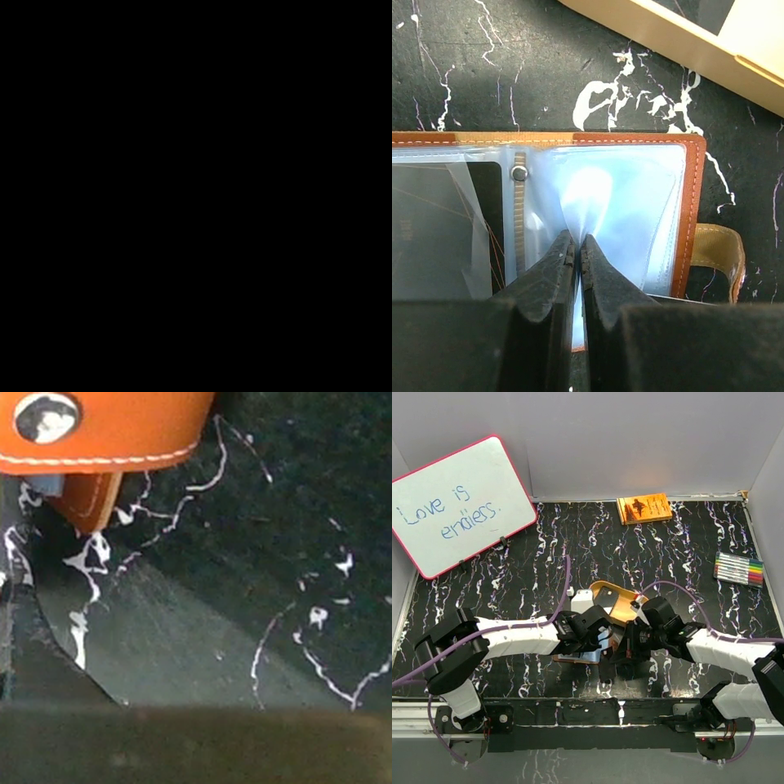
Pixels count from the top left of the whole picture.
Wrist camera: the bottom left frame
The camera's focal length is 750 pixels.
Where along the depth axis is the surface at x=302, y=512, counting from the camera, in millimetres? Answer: 132 mm.
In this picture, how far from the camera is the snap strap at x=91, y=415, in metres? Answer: 0.112 m.
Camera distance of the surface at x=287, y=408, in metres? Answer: 0.123 m.
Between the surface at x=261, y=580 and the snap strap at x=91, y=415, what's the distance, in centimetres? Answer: 4.9 cm.
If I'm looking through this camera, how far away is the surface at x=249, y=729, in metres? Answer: 0.035 m.
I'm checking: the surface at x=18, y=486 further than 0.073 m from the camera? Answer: Yes.
